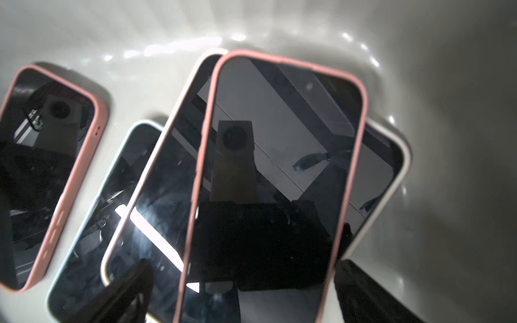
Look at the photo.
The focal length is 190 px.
Q1. Does pixel <133, 88> sit beyond the 170 mm mark from the camera? Return a boolean.
A1. false

Q2. What's the camera's distance to the pale-blue phone at <98, 213>?
A2. around 125 mm

Q3. Less than 190 mm between the lens and the cream phone at <157, 199>? Return a boolean.
A3. true

Q4. I want to know how far the pink-cased phone at <33, 169> is from the camera.
A4. around 129 mm

Q5. Tell me how far into the scene pixel <173, 65> sits, measured from the camera.
A5. around 130 mm

Q6. What's the spatial distance between the pink-cased phone at <33, 169> and the pale-blue phone at <98, 213>?
A6. around 60 mm

